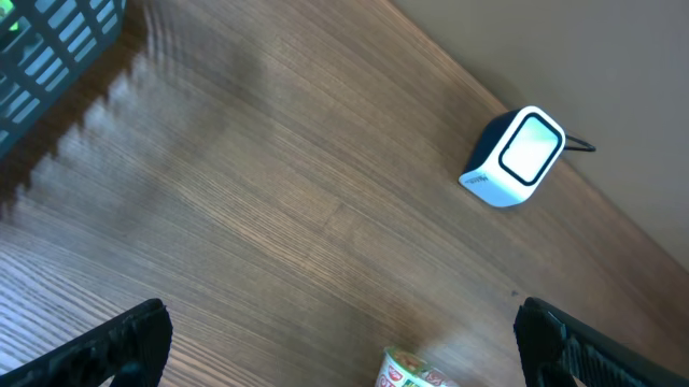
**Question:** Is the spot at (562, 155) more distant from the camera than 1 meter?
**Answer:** no

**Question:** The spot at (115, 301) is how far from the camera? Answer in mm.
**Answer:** 352 millimeters

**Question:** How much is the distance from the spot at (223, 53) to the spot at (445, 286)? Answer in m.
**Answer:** 0.417 meters

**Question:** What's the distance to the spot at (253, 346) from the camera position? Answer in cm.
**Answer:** 39.4 centimeters

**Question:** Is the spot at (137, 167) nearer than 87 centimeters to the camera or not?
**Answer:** yes

